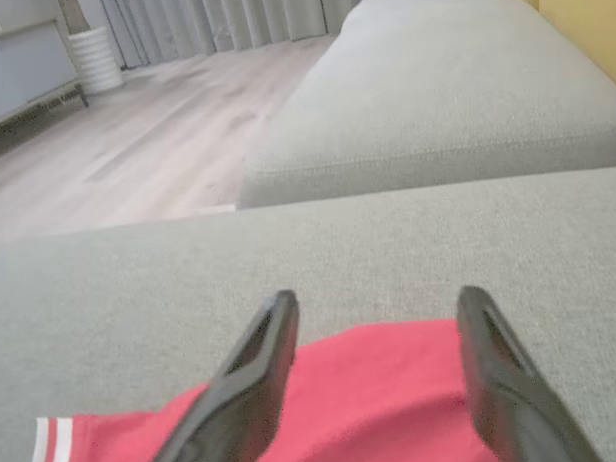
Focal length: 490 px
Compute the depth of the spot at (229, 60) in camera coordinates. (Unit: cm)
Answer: About 368.6 cm.
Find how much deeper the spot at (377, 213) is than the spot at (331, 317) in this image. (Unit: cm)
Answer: Depth difference is 11.3 cm.
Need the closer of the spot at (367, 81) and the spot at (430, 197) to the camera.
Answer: The closer one is the spot at (430, 197).
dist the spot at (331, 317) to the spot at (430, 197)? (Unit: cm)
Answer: It comes to 17.3 cm.
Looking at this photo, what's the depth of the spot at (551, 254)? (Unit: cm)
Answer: Estimated at 30.2 cm.
